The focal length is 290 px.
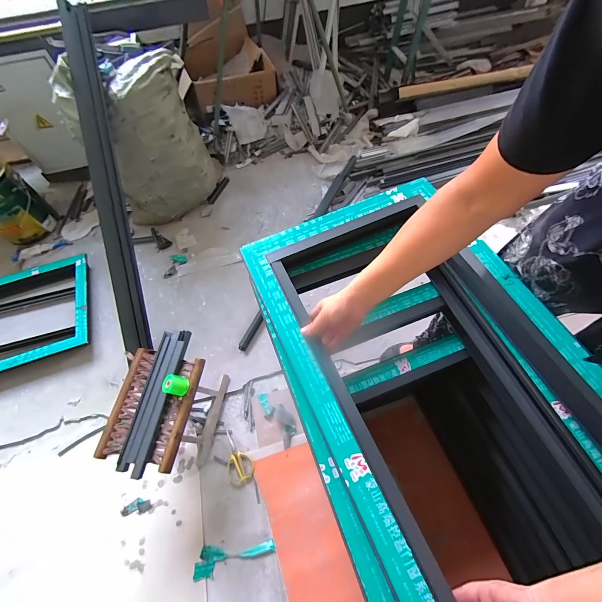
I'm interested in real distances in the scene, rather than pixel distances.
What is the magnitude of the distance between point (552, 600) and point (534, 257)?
481mm

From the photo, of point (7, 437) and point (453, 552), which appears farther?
point (7, 437)

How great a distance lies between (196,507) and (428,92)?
8.132 ft

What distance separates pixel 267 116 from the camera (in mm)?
1866

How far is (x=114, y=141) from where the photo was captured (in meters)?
1.13

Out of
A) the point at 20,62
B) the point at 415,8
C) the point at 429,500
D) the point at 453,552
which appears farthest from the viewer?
the point at 415,8

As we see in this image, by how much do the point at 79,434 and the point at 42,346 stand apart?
40.3cm

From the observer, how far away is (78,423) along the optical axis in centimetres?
111.4

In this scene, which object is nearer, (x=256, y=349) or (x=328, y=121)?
(x=256, y=349)

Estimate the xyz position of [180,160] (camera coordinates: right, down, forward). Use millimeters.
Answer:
(-528, -613, 1267)

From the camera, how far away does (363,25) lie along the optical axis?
212.7 centimetres

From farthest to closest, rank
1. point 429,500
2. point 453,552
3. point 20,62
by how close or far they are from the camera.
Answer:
point 20,62 → point 429,500 → point 453,552

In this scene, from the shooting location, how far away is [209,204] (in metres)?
1.61

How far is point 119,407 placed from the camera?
86.2 centimetres

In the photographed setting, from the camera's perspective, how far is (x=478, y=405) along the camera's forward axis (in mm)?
816

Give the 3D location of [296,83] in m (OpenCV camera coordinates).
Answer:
(-0.029, -1.533, 2.038)

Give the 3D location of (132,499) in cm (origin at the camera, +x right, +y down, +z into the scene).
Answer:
(-57.7, 67.8, 98.9)

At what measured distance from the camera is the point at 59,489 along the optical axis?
101.3 cm

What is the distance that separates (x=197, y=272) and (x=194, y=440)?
0.78 metres

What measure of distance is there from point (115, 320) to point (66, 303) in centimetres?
27.0

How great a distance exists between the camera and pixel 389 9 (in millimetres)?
2004

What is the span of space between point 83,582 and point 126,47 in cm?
183.8
